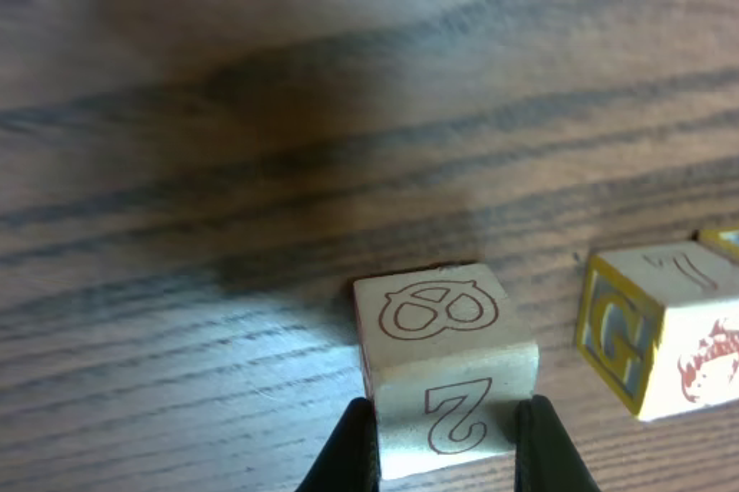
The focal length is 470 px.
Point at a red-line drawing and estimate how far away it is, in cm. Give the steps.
Position in the image: (434, 306)
Edges: (379, 317), (492, 298)
Span in pixels = sqrt((492 - 379)^2 + (317 - 298)^2) = 115 px
True span: about 2.3 cm
Distance from the camera = focal length * true span / span in pixels = 470 * 2.3 / 115 = 9.4 cm
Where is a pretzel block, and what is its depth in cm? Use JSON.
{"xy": [449, 349], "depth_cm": 8.2}
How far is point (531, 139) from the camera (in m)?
0.10
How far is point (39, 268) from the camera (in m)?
0.09
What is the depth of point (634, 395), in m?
0.10
